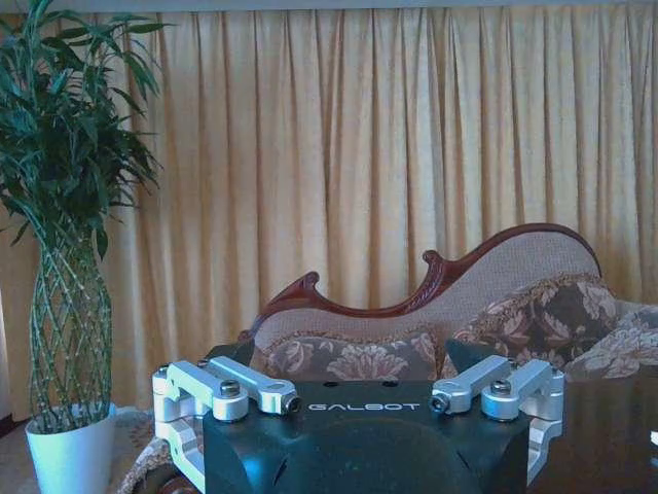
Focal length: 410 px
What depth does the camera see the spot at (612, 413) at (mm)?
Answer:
About 581 millimeters from the camera.
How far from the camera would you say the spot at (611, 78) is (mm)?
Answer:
Approximately 2437 millimeters.
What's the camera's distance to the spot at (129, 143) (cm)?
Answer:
Depth: 172.8 centimeters.
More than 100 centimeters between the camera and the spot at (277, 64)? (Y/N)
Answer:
Y
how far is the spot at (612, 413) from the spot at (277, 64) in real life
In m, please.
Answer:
About 2.310 meters.
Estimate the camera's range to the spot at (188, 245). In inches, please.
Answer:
It's roughly 92.8 inches from the lens.
